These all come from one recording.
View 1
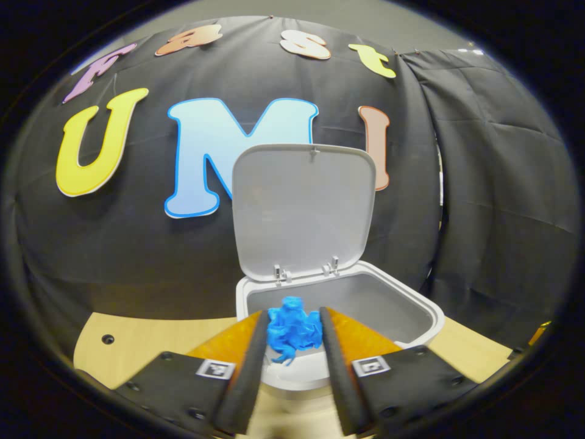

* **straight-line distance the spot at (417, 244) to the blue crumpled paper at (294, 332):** 72 cm
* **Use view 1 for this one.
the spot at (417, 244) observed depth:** 64 cm
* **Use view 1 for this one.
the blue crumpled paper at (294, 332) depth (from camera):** 11 cm
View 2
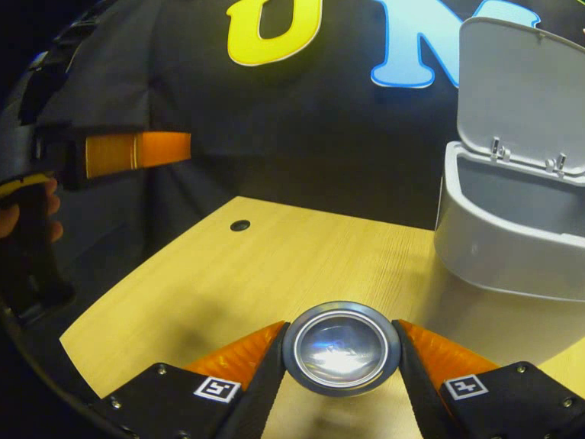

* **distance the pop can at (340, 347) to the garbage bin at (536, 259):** 12 cm
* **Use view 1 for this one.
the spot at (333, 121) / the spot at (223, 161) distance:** 35 cm
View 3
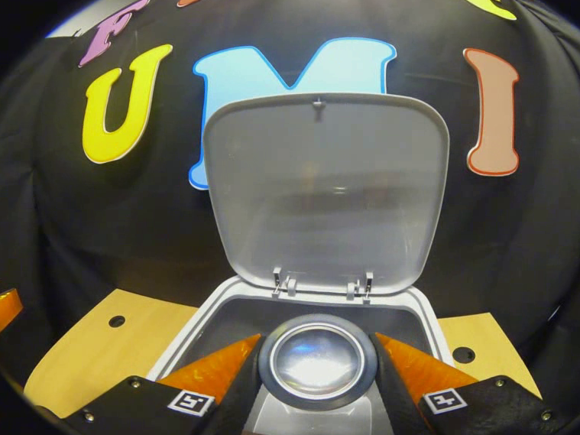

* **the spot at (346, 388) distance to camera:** 9 cm
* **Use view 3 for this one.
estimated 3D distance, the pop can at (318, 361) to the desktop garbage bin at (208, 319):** 13 cm
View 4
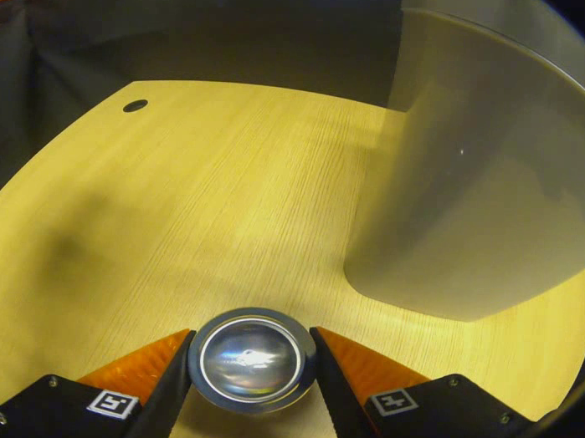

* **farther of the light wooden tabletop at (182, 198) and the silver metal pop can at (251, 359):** The light wooden tabletop
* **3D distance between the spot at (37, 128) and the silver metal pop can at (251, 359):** 81 cm
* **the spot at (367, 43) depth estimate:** 34 cm
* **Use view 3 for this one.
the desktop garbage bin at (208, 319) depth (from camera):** 19 cm
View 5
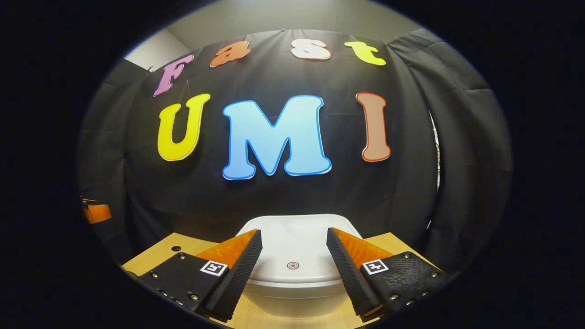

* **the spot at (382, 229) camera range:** 52 cm
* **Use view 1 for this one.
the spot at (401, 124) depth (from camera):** 57 cm
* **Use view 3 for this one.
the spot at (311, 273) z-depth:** 22 cm
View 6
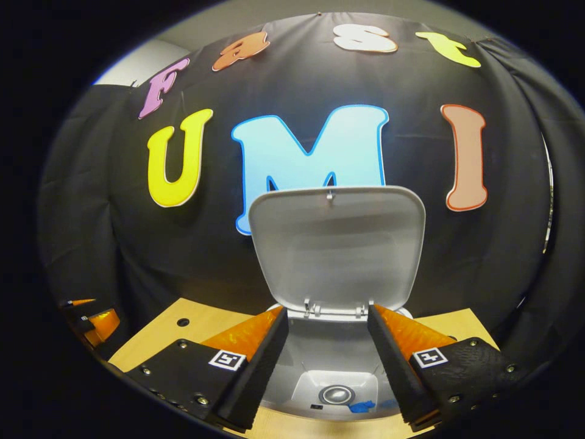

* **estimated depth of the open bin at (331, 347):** 27 cm
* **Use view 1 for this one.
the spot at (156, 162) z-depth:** 38 cm
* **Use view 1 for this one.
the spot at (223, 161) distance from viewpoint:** 42 cm
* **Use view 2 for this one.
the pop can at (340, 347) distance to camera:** 11 cm
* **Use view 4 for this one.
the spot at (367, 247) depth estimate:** 18 cm
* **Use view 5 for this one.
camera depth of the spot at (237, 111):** 44 cm
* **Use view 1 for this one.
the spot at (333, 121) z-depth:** 51 cm
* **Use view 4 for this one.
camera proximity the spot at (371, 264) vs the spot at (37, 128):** The spot at (371, 264)
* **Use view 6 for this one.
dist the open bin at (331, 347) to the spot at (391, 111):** 54 cm
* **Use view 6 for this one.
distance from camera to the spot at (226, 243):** 49 cm
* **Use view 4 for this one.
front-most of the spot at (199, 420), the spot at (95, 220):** The spot at (199, 420)
